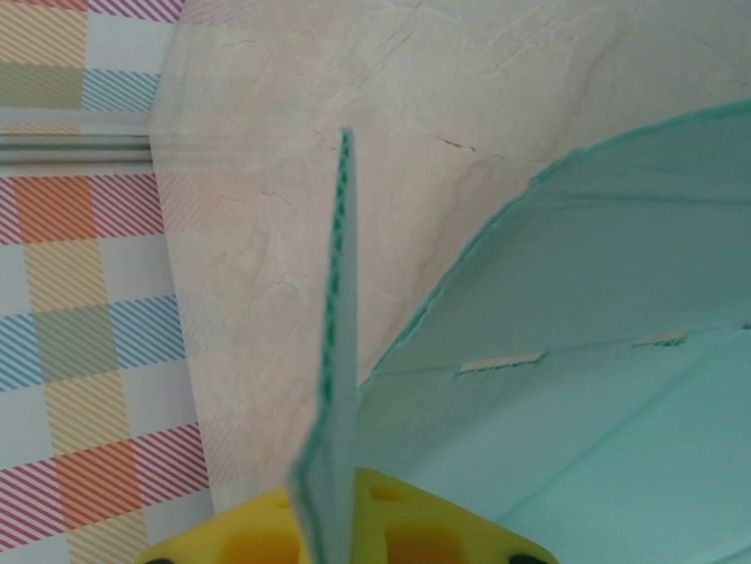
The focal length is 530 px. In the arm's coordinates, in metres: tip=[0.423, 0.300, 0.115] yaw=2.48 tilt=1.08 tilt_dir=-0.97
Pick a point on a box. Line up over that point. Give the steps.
Box: at (577, 367)
Going straight down, the gripper lands at: (661, 392)
Gap right in the picture ~ -0.025 m
Gap up in the picture ~ 0.001 m
Picture right, in the arm's axes = (cos(yaw), sin(yaw)) = (cos(2.48), sin(2.48)) = (-0.789, 0.614)
Picture up, in the arm's axes = (-sin(yaw), cos(yaw)) = (-0.614, -0.789)
Move = gap right * picture right + gap up * picture up = -0.025 * (-0.789, 0.614) + 0.001 * (-0.614, -0.789) = (0.019, -0.016) m
Goal = tip + move = (0.423, 0.300) + (0.019, -0.016) = (0.442, 0.284) m
Distance to move = sqrt(0.019**2 + (-0.016)**2) = 0.025 m
Lined up before moving (within 0.02 m)? 0.025 >= 0.02, so no
